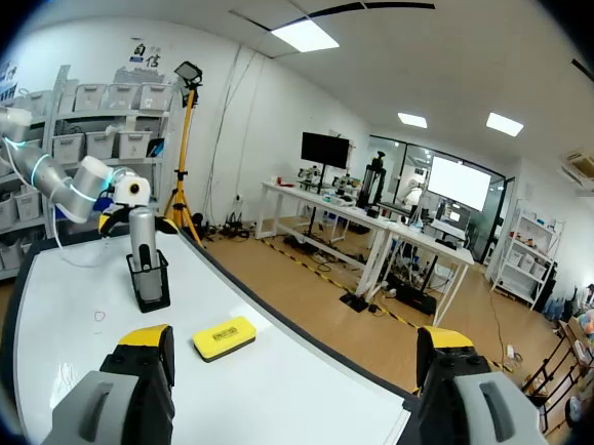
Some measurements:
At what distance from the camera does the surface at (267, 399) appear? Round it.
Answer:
Roughly 23cm.
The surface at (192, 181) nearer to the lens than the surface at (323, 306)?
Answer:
no
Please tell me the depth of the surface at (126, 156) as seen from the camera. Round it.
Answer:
It's roughly 126cm from the lens.
